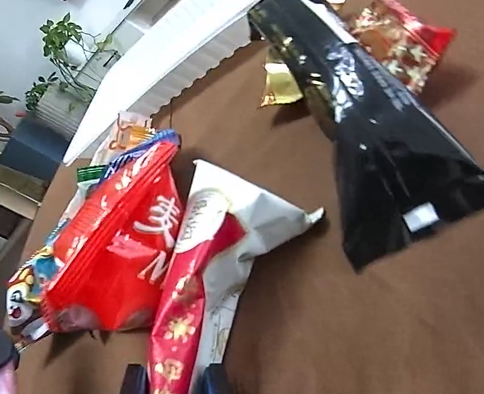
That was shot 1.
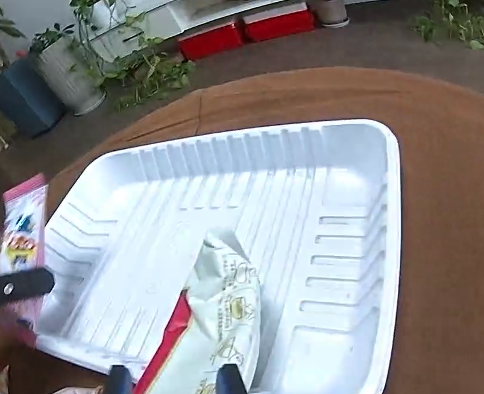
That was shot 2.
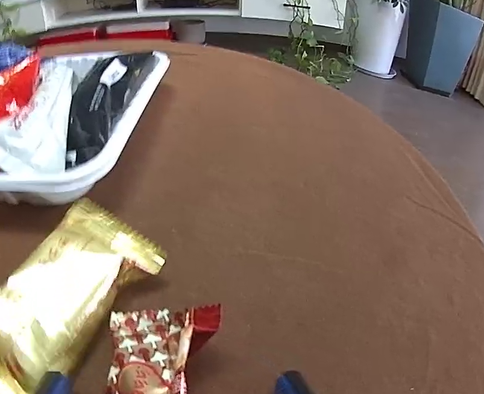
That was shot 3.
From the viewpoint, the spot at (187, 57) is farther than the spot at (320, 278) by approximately 0.2 m.
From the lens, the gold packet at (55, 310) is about 0.1 m away.
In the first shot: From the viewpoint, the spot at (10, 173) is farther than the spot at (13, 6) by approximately 0.7 m.
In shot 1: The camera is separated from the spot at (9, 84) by 2.1 m.
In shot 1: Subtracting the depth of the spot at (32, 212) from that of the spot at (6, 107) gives -0.6 m.
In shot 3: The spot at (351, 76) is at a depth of 1.8 m.
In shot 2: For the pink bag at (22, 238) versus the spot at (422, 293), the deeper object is the pink bag at (22, 238).
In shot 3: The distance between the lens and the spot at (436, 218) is 0.2 m.
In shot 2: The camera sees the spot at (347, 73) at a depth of 0.4 m.
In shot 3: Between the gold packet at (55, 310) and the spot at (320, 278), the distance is 0.1 m.
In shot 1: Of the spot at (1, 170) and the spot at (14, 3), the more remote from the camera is the spot at (1, 170).
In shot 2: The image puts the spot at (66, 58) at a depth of 1.8 m.
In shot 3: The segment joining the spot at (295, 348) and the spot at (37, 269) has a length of 0.1 m.
